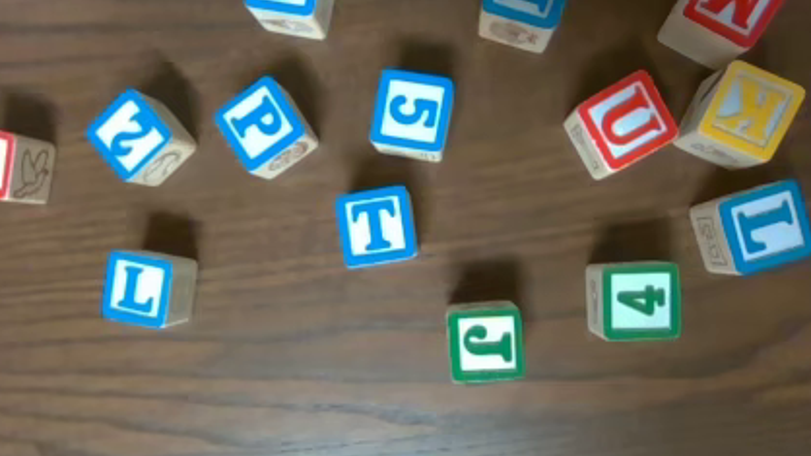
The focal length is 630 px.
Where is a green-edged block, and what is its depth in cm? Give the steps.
Location: (631, 288)
Edge pixels: (633, 262), (633, 340)
Apparent span = 340 − 262 = 78 px
Real span ≈ 3.1 cm
Depth = focal length × real span ÷ apparent span = 630 × 3.1 ÷ 78 = 25.0 cm
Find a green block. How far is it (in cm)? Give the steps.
Location: (484, 325)
Edge pixels: (483, 303), (489, 381)
Apparent span = √((489 − 483)² + (381 − 303)²) = 78 px
Real span ≈ 3.2 cm
Depth = focal length × real span ÷ apparent span = 630 × 3.2 ÷ 78 = 25.8 cm
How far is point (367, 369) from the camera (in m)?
0.30
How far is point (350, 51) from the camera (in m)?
0.28
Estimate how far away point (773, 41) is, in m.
0.26
